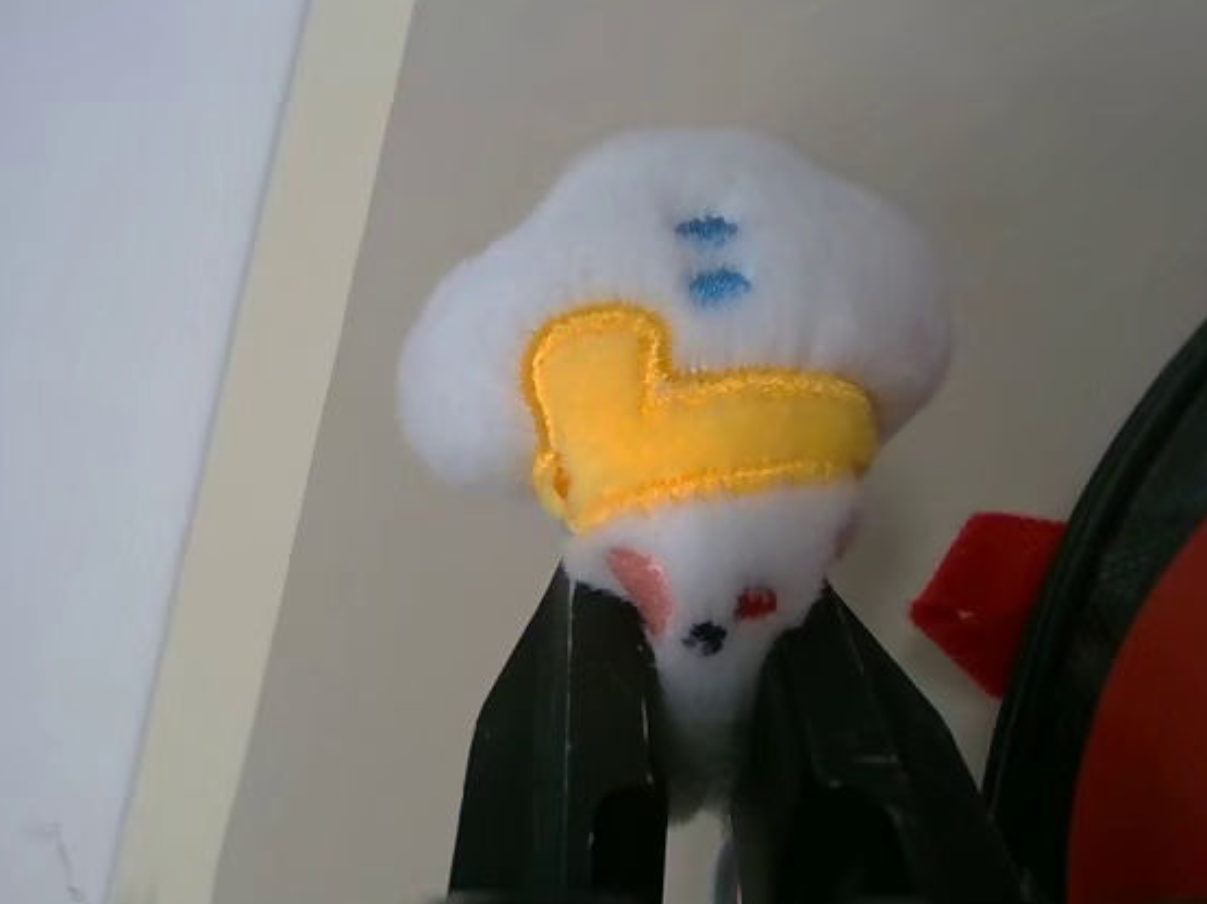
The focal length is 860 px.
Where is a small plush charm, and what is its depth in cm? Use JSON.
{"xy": [686, 355], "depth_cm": 7.0}
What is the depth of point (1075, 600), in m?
0.108
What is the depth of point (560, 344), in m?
0.072
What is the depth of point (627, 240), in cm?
7.2
